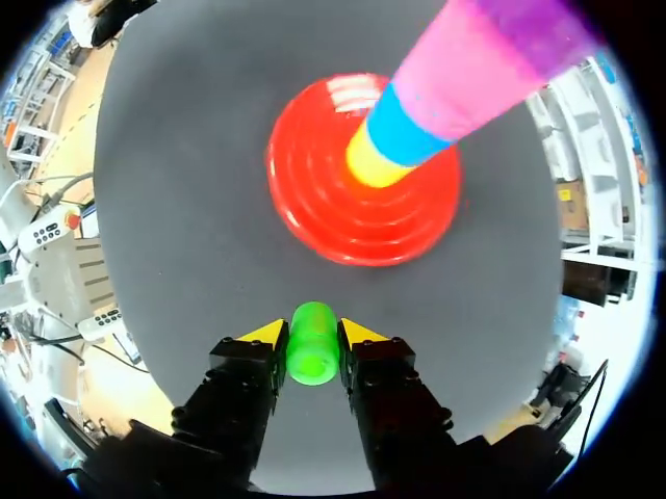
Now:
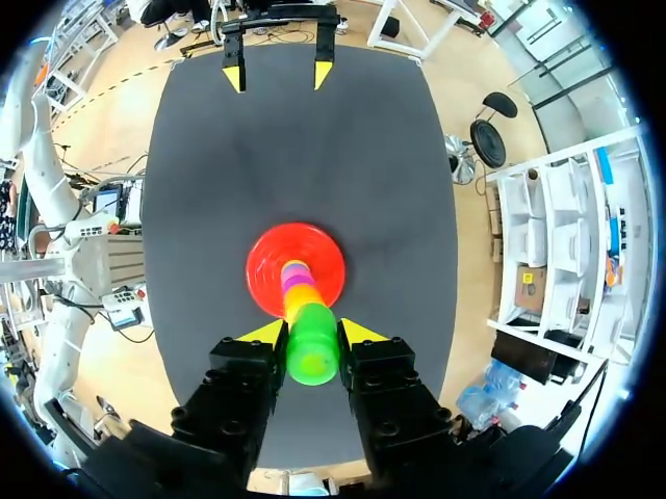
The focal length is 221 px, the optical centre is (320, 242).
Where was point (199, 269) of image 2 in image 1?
[174, 216]
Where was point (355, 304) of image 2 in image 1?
[474, 204]
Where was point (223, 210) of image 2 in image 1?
[204, 103]
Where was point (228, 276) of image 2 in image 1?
[228, 206]
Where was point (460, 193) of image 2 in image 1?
hidden
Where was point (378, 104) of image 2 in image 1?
out of view
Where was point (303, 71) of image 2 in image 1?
out of view
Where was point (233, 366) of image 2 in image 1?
on the gripper
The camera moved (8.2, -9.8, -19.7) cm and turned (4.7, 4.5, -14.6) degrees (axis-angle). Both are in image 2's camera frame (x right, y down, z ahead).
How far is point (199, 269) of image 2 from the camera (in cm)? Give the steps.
Match in image 1: (174, 216)
Lens distortion: too large to triangulate
Depth ≈ 36.3 cm
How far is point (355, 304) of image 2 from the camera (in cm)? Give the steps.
Match in image 1: (474, 204)
Lens distortion: too large to triangulate
Depth ≈ 39.3 cm
